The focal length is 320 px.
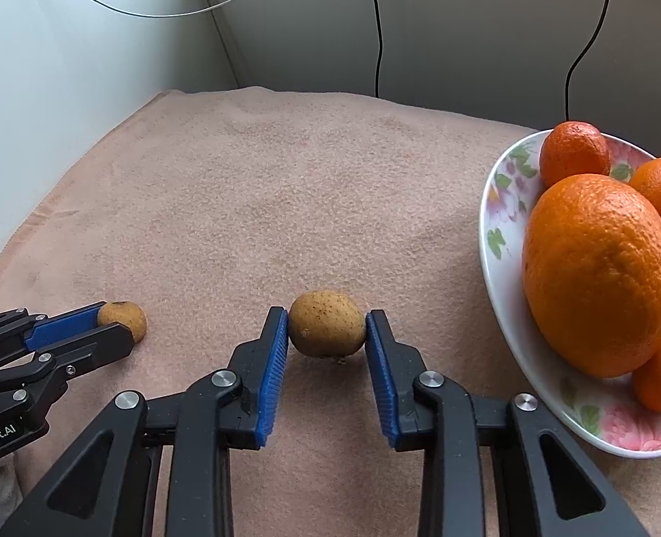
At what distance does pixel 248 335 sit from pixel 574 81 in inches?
15.24

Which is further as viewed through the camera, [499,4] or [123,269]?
[499,4]

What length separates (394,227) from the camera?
162mm

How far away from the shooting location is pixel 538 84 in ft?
0.835

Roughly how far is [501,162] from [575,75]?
0.250 metres

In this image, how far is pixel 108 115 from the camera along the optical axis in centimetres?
29.6

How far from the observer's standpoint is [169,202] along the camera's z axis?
0.211 meters

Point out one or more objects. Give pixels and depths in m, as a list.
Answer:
- flowered plate (499, 199): 0.127 m

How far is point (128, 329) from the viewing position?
13.4 cm

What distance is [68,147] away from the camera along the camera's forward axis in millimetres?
263

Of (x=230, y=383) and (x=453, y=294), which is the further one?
(x=453, y=294)

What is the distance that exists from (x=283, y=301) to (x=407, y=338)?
0.061 meters

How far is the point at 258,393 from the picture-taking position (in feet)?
0.253

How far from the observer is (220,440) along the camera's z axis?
0.208 feet

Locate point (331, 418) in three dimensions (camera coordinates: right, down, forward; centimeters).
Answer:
(0.1, 6.0, 11.9)

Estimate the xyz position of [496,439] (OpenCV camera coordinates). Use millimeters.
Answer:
(44, 47, 69)

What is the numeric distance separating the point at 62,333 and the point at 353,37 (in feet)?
1.336

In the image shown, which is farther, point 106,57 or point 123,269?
point 106,57
